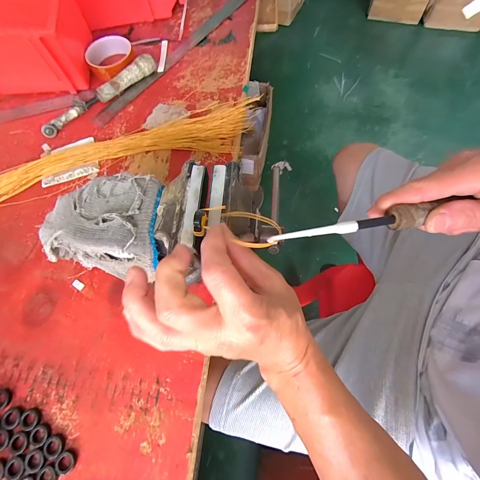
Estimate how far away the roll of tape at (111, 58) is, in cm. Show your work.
Edges: (91, 70), (127, 39)
Physical span ≈ 8.8 cm
Span in pixels = √((127 − 91)² + (70 − 39)²) = 48 px
Focal length ≈ 260 px
Distance from the camera = focal length × physical span / span in pixels = 260 × 8.8 / 48 = 47.7 cm
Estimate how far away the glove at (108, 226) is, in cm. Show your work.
Edges: (40, 228), (153, 228)
Physical span ≈ 11.9 cm
Span in pixels = 153 − 40 = 113 px
Distance from the camera = focal length × physical span / span in pixels = 260 × 11.9 / 113 = 27.4 cm
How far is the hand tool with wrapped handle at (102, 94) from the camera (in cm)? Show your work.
Edges: (41, 134), (153, 59)
Physical span ≈ 23.2 cm
Span in pixels = √((153 − 41)² + (134 − 59)²) = 135 px
Distance from the camera = focal length × physical span / span in pixels = 260 × 23.2 / 135 = 44.7 cm
